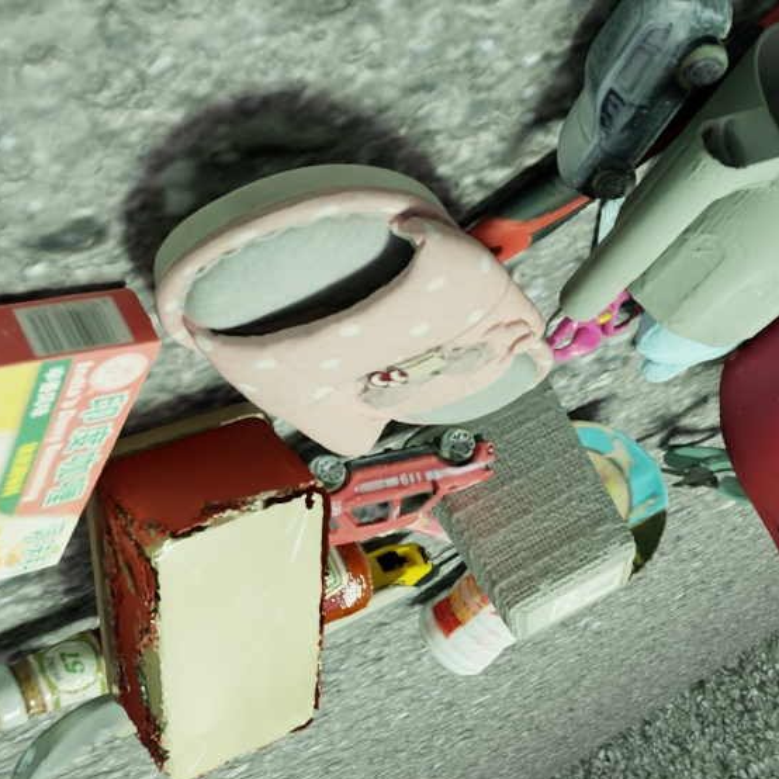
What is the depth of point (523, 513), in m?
0.68
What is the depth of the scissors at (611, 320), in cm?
62.7
